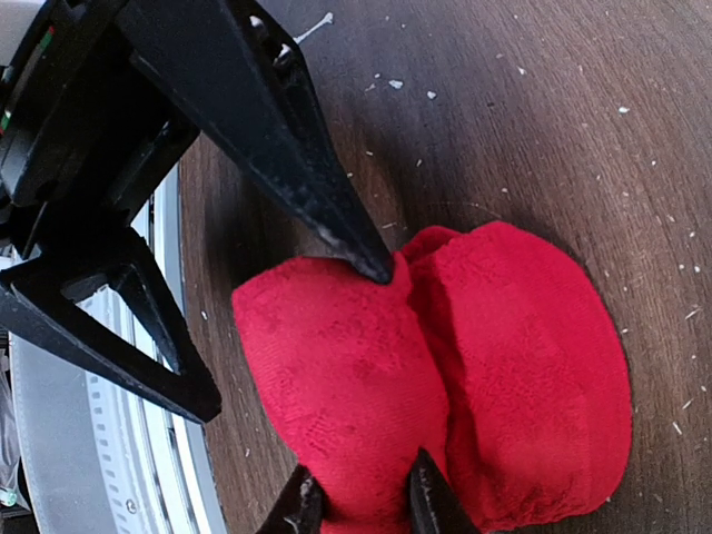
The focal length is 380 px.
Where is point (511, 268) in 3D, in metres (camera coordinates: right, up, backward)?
(0.034, -0.001, -0.082)

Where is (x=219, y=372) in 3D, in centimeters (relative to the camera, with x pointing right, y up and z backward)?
(-5.8, -4.4, -14.5)

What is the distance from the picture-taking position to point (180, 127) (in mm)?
106

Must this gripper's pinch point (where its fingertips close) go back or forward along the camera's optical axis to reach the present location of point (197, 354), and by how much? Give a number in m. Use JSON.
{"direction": "forward", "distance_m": 0.019}

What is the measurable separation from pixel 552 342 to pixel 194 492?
0.17 metres

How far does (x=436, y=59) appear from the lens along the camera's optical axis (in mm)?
111

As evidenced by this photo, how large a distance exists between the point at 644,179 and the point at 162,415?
21.8 cm

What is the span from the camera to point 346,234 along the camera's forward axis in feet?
0.25

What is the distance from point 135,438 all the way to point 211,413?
127mm

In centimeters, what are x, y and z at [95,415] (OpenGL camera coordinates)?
(-18.7, -10.6, -20.7)

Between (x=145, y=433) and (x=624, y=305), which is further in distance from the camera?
(x=145, y=433)

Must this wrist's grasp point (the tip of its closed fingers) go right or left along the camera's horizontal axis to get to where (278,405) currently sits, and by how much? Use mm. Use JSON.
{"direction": "left", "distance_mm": 19}

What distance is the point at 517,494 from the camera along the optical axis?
0.07 meters

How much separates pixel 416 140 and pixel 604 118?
0.06 metres

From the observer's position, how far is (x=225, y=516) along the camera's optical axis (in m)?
0.14

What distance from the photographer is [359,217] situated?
3.06 inches

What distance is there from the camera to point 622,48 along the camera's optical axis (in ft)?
0.27

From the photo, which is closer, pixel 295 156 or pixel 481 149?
pixel 295 156

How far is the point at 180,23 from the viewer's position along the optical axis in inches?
1.99

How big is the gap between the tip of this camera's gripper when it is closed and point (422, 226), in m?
0.07

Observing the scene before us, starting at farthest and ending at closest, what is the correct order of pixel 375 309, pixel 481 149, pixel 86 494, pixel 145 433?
pixel 86 494, pixel 145 433, pixel 481 149, pixel 375 309

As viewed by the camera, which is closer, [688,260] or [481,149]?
[688,260]

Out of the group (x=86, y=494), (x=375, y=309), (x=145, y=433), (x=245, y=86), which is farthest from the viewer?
(x=86, y=494)

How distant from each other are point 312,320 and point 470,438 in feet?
0.15

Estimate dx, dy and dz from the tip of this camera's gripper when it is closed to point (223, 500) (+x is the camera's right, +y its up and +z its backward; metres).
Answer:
(-0.063, -0.050, -0.046)

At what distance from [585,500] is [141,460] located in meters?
0.21

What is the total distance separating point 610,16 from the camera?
3.24 inches
